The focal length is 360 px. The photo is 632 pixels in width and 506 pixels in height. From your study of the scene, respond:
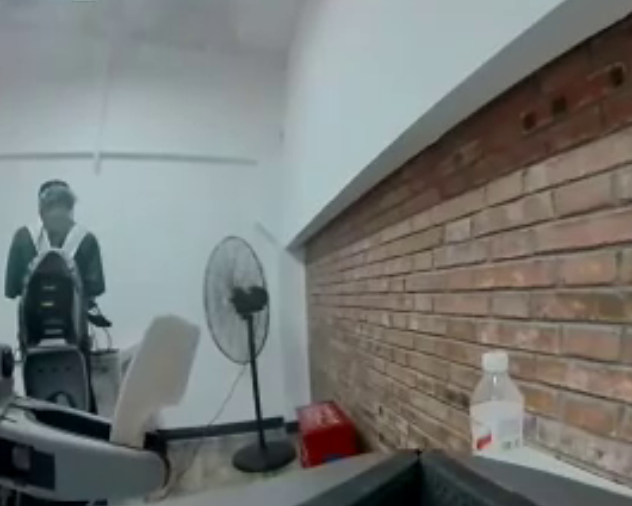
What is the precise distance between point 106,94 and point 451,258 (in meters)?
3.142

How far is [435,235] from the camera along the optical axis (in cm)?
92.3

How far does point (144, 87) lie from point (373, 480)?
3.454 meters

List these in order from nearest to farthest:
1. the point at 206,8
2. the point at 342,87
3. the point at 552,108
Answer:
the point at 552,108, the point at 342,87, the point at 206,8

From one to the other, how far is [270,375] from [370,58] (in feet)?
7.729

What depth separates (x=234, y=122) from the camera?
2.992m

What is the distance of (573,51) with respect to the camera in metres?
0.466

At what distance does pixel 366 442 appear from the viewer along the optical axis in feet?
4.775

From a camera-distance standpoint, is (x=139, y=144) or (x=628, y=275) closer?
(x=628, y=275)

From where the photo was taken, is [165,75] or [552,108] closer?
[552,108]

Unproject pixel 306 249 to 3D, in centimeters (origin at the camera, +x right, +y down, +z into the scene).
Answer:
(-7.4, -2.8, 278.6)

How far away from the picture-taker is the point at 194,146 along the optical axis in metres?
2.901

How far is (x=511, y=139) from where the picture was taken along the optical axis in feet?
2.066

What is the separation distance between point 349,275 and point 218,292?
38.33 inches

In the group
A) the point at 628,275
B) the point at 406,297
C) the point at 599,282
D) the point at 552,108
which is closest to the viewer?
the point at 628,275

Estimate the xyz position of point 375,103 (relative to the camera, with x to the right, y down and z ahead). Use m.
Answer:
(0.154, -0.425, 0.983)

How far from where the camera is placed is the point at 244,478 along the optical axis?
199.7 centimetres

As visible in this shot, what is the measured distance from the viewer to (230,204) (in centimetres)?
289.7

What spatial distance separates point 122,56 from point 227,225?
174.6 centimetres

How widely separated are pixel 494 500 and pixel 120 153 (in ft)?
10.655

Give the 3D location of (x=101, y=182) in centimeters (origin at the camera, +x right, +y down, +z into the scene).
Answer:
(-166.0, -53.7, 273.1)

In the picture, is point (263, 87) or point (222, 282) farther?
point (263, 87)

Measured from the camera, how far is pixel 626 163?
383mm
